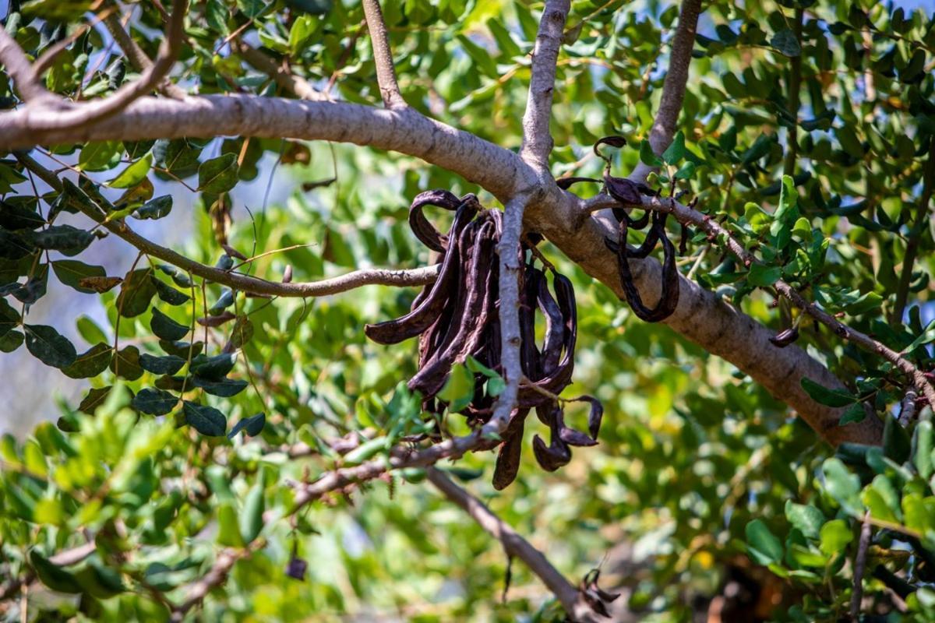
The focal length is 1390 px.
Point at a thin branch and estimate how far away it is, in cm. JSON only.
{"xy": [244, 280], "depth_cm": 110.7}
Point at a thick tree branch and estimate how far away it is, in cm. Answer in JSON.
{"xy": [707, 322], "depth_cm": 124.2}
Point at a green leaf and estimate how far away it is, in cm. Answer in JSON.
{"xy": [61, 239], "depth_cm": 107.5}
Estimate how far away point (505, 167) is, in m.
1.100
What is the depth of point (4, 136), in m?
0.852
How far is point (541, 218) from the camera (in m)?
1.130
